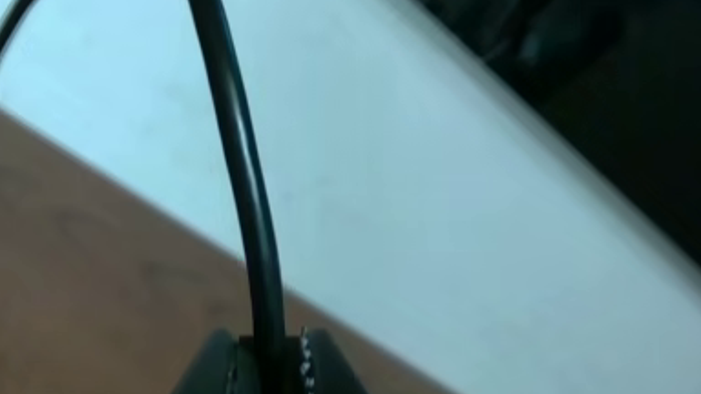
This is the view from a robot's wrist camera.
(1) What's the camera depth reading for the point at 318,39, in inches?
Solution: 23.6 inches.
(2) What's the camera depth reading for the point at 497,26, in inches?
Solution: 25.7 inches.
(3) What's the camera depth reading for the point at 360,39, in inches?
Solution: 23.8 inches.
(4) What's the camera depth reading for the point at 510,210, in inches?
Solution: 29.8 inches.
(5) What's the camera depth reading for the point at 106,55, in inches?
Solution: 22.9 inches.
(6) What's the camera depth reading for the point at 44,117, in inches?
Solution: 24.2 inches.
